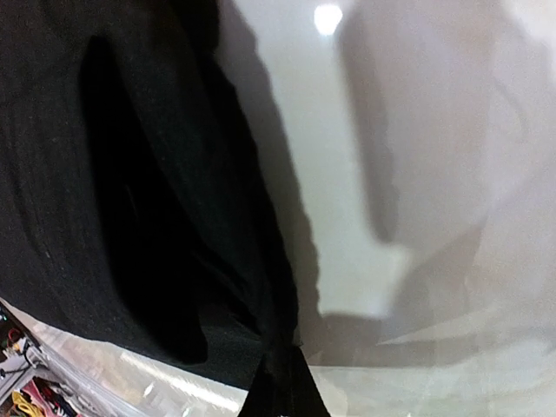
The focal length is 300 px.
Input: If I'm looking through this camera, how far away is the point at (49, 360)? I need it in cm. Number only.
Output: 49.8
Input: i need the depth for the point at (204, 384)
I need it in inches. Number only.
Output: 5.5
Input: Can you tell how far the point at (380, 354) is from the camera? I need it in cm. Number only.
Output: 8.4
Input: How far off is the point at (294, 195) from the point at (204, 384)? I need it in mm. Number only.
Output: 131
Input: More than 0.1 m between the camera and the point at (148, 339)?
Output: Nope.
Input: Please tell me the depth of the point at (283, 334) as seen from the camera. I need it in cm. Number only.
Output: 8.4
